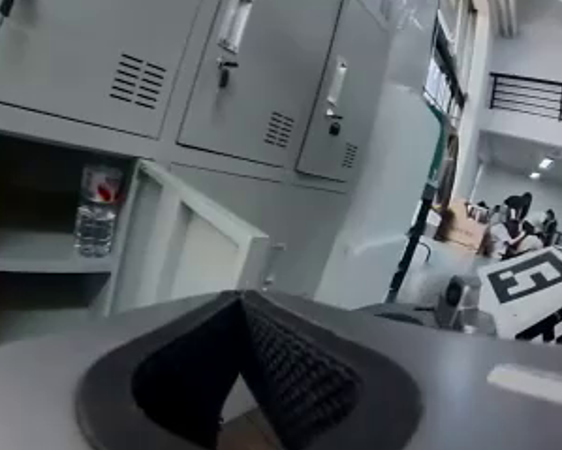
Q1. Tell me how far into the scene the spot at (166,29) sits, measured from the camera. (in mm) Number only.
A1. 301

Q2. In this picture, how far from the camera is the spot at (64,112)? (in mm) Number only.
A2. 263

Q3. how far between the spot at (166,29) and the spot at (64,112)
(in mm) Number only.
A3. 177

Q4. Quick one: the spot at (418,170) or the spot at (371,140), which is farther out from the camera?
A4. spot at (418,170)

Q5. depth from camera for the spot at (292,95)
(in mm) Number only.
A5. 519

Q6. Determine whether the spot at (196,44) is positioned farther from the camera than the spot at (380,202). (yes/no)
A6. no

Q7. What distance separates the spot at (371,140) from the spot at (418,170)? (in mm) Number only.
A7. 370

